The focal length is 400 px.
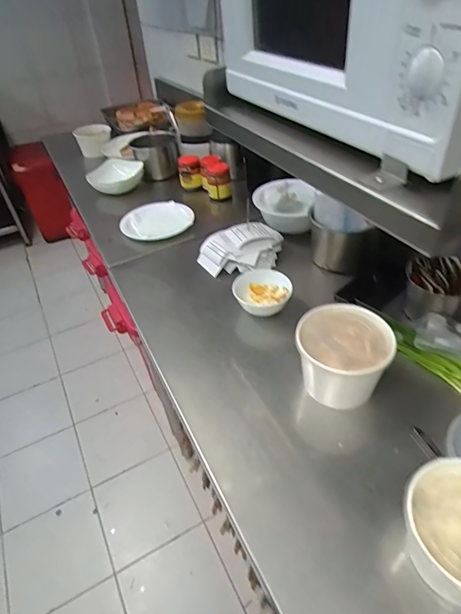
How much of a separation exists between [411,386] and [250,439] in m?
0.268

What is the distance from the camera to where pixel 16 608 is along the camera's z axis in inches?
45.78

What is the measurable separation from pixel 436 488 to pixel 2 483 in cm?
152.9

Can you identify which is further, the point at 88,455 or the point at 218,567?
the point at 88,455

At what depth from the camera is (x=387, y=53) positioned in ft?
1.202

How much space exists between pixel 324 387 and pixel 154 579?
1001 mm

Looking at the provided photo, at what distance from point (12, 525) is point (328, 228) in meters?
1.398

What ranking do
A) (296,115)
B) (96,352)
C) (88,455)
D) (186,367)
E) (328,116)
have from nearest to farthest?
1. (328,116)
2. (296,115)
3. (186,367)
4. (88,455)
5. (96,352)

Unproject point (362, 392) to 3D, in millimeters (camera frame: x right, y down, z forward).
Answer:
(203, 131, 612)

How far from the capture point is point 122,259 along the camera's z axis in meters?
0.944

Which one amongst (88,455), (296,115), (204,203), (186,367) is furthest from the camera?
(88,455)

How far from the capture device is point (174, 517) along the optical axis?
1.407 meters

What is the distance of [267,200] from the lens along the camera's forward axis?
947 millimetres

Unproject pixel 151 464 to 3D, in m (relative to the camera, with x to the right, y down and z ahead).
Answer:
(-0.289, 0.576, 1.462)

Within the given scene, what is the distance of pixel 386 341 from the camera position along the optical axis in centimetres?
56.2

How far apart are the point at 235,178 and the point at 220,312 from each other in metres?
0.580

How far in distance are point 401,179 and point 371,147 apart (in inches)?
1.98

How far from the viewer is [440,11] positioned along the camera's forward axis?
12.25 inches

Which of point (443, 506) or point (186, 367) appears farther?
point (186, 367)

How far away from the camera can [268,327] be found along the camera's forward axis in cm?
76.4

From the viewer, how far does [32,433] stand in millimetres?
1619

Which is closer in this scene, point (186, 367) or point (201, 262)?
point (186, 367)

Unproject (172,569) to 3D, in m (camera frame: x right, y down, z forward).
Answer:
(-0.179, 0.810, 1.231)
